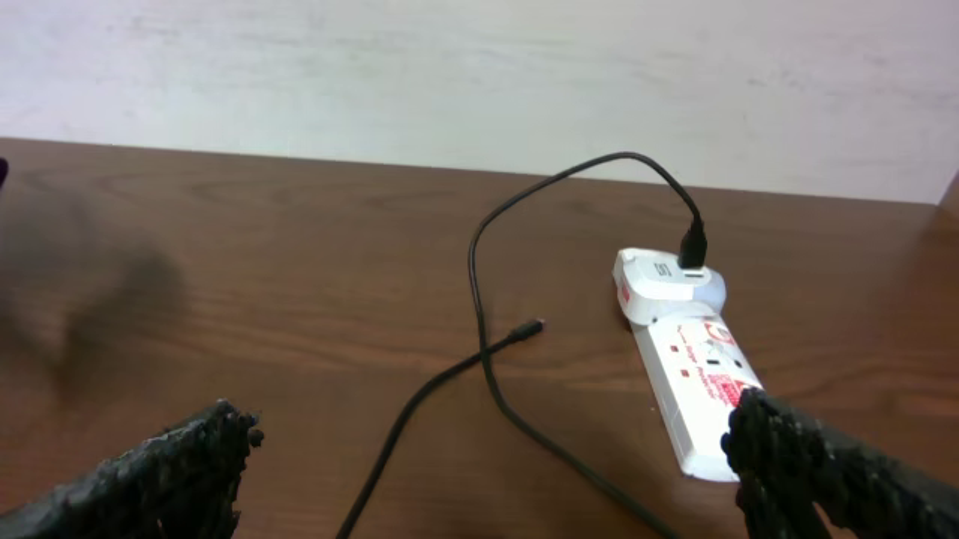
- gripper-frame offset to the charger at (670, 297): right: 14.1 cm, down: 9.5 cm, forward: 24.2 cm
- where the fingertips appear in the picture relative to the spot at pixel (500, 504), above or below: above
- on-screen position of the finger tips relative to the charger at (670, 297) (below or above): below
